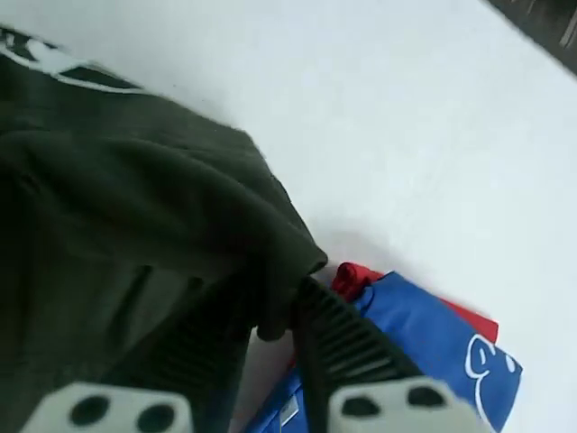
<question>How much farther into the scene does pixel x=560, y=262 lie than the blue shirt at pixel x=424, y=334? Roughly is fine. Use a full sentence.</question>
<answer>The additional distance from the camera to pixel x=560, y=262, beyond the blue shirt at pixel x=424, y=334, is 79 mm.</answer>
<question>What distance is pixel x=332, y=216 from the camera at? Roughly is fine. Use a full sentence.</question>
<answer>Judging by eye, pixel x=332, y=216 is 279 mm from the camera.</answer>
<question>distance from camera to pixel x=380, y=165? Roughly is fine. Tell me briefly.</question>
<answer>The camera depth at pixel x=380, y=165 is 287 mm.</answer>
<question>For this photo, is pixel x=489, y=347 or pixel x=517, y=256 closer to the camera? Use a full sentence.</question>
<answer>Comparing how far pixel x=489, y=347 and pixel x=517, y=256 are from the camera, the nearer is pixel x=489, y=347.</answer>
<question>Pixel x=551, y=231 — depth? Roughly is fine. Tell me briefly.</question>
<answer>The distance between the lens and pixel x=551, y=231 is 317 mm.</answer>
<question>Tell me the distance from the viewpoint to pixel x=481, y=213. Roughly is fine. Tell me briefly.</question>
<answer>The camera is separated from pixel x=481, y=213 by 304 mm.</answer>
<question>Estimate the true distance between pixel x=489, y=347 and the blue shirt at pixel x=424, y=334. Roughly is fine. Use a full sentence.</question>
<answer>A straight line from pixel x=489, y=347 to the blue shirt at pixel x=424, y=334 would be 55 mm long.</answer>
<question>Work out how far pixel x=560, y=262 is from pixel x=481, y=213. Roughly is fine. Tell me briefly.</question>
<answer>The distance from pixel x=560, y=262 to pixel x=481, y=213 is 80 mm.</answer>
